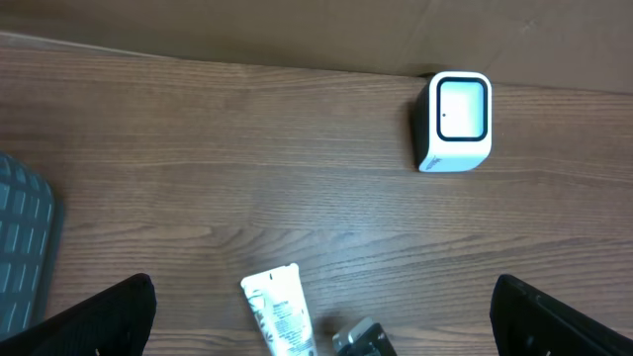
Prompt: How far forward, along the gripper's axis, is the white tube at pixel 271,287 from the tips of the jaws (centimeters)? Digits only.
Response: 20.9

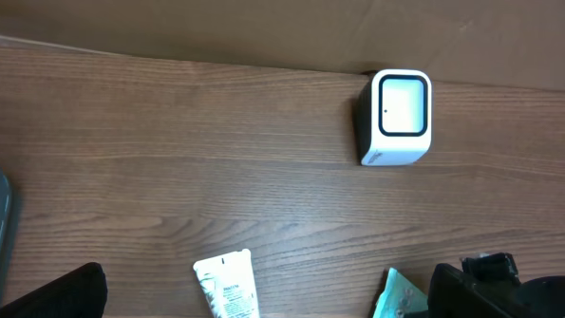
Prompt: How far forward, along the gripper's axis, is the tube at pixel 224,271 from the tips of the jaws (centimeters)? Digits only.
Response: 21.9

